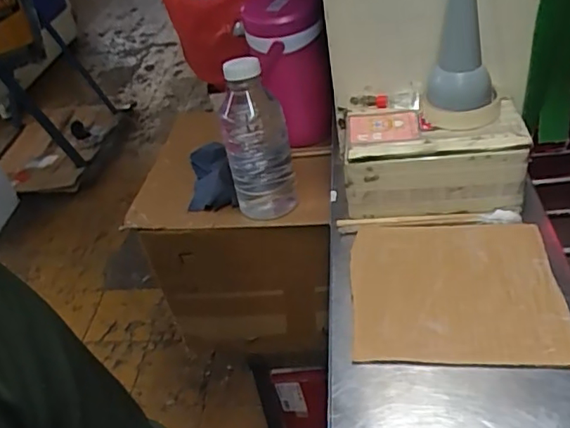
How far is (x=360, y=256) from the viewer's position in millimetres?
600

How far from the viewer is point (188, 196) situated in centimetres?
89.4

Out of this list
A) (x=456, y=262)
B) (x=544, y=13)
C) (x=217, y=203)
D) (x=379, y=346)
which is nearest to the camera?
(x=379, y=346)

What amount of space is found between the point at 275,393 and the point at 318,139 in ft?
1.748

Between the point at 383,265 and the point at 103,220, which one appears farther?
the point at 103,220

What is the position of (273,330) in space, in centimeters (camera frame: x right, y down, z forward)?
(-2.0, 19.5, 93.4)

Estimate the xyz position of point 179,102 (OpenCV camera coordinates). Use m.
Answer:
(-0.541, -0.571, 2.851)

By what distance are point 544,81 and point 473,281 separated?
30.2 cm

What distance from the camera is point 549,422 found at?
432mm

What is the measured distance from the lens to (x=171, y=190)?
90.6cm

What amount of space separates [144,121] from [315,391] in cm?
196.0

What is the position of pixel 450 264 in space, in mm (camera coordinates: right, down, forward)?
(166, 50, 557)

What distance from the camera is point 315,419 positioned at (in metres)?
1.137

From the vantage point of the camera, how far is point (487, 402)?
449mm

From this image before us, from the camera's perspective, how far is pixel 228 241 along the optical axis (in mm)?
820

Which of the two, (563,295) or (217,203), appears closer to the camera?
(563,295)

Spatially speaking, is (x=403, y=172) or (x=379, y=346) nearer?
(x=379, y=346)

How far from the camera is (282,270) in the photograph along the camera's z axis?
846 millimetres

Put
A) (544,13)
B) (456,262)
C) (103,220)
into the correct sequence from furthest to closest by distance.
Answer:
(103,220)
(544,13)
(456,262)

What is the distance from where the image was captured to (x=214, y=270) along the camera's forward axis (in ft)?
2.847

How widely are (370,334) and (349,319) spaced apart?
1.02 inches

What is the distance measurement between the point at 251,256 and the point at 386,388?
39.7 cm

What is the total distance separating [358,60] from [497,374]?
0.607m
